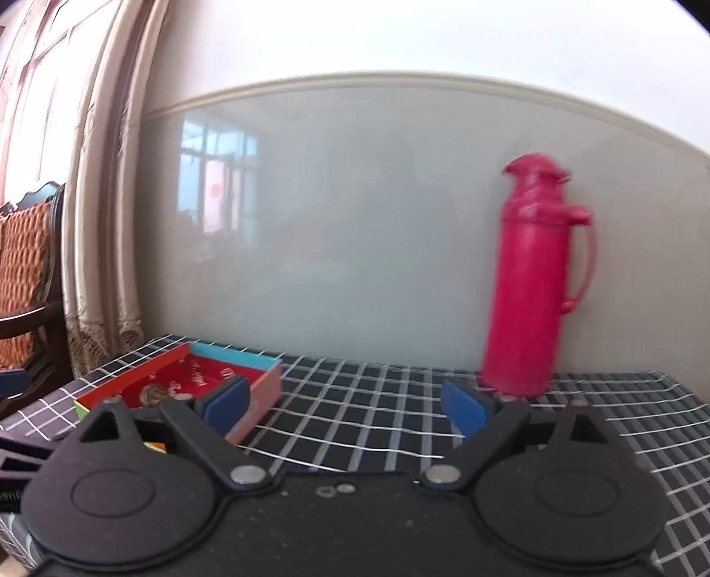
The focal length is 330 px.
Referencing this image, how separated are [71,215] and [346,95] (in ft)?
2.214

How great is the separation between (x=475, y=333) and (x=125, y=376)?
0.591 meters

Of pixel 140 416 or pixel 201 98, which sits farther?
pixel 201 98

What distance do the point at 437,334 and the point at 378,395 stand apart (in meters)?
0.189

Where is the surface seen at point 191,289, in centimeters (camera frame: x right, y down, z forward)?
(-36.3, -2.9, 71.1)

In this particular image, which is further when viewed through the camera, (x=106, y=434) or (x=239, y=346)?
(x=239, y=346)

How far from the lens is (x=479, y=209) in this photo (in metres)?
0.556

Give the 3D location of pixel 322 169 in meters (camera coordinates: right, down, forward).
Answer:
(-0.047, -0.254, 0.601)

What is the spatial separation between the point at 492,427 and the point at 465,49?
72.0cm

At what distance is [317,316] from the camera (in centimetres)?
65.8

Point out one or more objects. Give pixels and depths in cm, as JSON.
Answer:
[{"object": "box", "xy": [262, 392], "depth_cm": 40.0}]

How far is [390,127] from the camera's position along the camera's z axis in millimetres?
558

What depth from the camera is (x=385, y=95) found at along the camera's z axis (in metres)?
0.546

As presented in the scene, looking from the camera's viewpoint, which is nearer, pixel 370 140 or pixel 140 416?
pixel 140 416

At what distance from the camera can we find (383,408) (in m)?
0.460

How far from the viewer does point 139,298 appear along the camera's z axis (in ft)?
2.462

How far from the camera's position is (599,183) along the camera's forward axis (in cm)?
48.7

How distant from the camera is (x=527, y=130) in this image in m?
0.503
